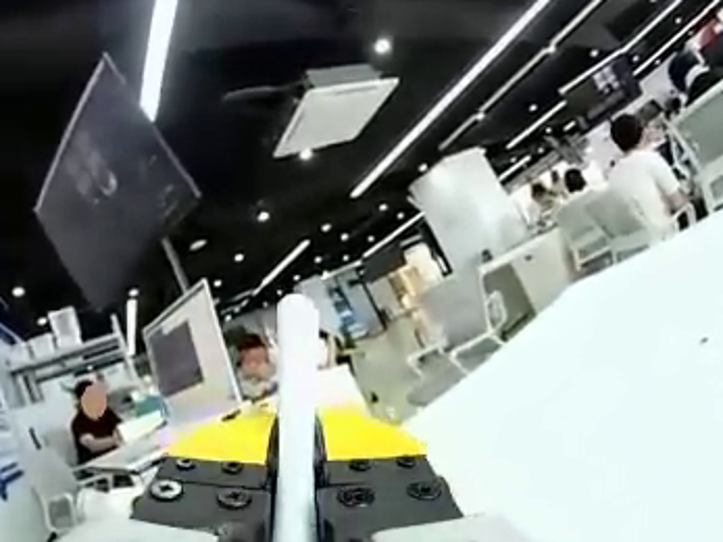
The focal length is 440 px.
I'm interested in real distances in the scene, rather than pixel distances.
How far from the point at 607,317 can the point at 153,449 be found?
789 mm

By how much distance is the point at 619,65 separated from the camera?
233.1 cm

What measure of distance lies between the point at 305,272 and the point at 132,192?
487.6 centimetres

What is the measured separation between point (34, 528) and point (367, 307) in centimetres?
423.2

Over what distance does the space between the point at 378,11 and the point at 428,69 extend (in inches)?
46.52

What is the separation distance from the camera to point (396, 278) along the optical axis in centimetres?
515.1

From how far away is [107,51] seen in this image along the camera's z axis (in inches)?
77.94

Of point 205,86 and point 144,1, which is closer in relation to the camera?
point 144,1

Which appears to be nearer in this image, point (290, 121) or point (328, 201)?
point (290, 121)

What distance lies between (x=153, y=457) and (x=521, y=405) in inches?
21.19

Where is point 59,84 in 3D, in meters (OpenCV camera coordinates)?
(-1.773, -1.081, 1.978)

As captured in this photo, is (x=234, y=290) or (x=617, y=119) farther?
(x=234, y=290)

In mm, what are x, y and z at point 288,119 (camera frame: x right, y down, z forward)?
(-551, -1169, 3228)

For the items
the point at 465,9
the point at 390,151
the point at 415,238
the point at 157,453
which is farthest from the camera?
the point at 415,238

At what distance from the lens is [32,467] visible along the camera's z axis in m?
2.205

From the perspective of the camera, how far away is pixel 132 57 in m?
2.120

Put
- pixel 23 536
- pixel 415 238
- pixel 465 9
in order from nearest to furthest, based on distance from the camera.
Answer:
pixel 23 536
pixel 465 9
pixel 415 238

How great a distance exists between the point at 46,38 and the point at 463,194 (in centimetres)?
539.9

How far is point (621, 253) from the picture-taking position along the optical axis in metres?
2.240

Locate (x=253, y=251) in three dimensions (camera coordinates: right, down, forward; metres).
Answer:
(-1.360, -0.241, 5.416)

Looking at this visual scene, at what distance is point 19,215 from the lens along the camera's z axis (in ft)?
9.230

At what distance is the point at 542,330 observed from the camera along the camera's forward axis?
86.7 centimetres

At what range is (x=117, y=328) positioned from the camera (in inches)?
159.95
